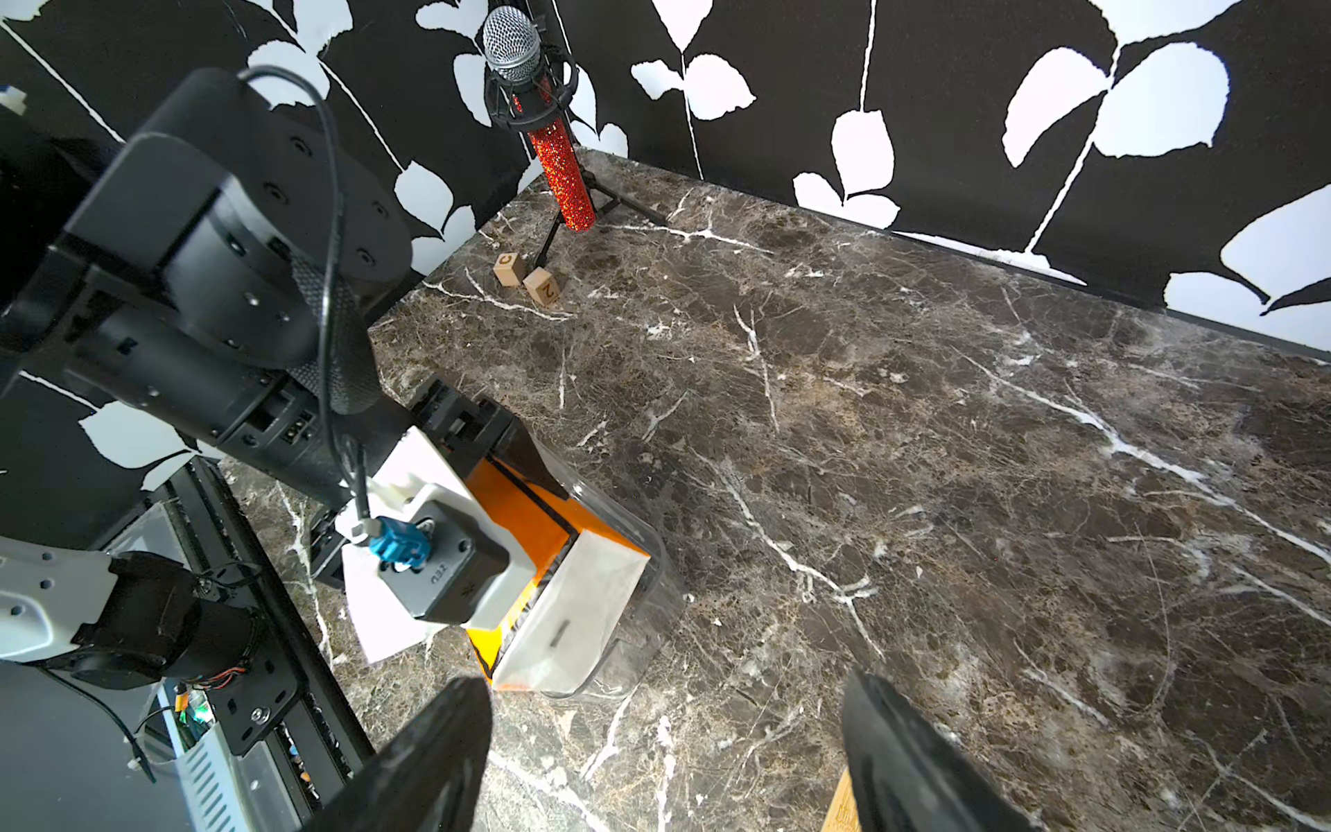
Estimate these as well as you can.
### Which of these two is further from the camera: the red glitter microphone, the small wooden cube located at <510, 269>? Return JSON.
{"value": "small wooden cube"}

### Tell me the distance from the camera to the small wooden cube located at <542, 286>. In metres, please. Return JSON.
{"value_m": 0.605}

